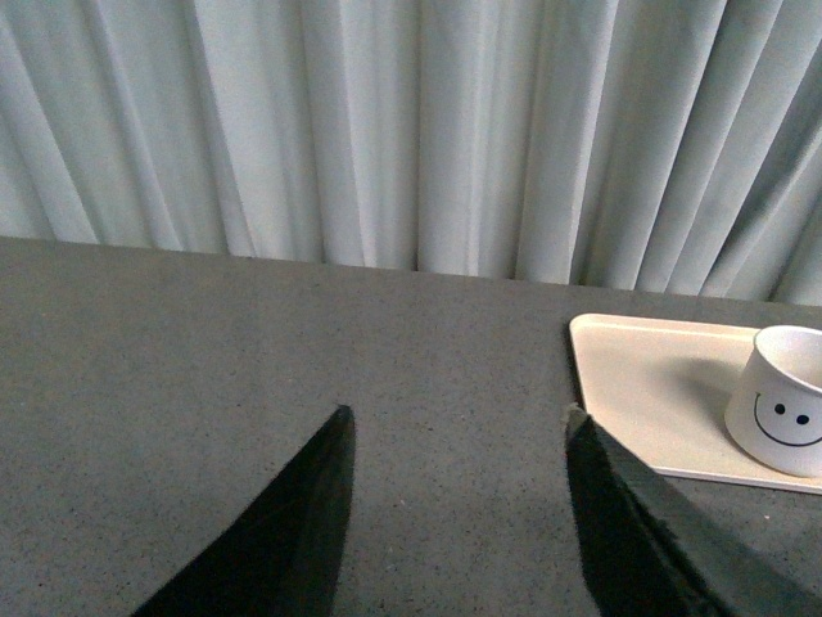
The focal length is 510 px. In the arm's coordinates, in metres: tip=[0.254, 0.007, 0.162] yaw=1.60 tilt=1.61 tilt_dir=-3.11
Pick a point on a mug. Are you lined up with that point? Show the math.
Mug: at (775, 408)
Going straight down, the gripper lands: below the picture
Gap right in the picture: about 0.276 m
Gap up in the picture: about 0.232 m
Picture right, in the arm's axes = (cos(yaw), sin(yaw)) = (cos(1.60), sin(1.60)) = (-0.029, 1.000)
Picture up, in the arm's axes = (-sin(yaw), cos(yaw)) = (-1.000, -0.029)
Move = gap right * picture right + gap up * picture up = 0.276 * (-0.029, 1.000) + 0.232 * (-1.000, -0.029) = (-0.240, 0.269) m
New position = tip + move = (0.254, 0.007) + (-0.240, 0.269) = (0.014, 0.276) m
Distance to move = sqrt((-0.240)^2 + 0.269^2) = 0.361 m
Lined up (within 0.02 m)? 0.361 >= 0.02, so no
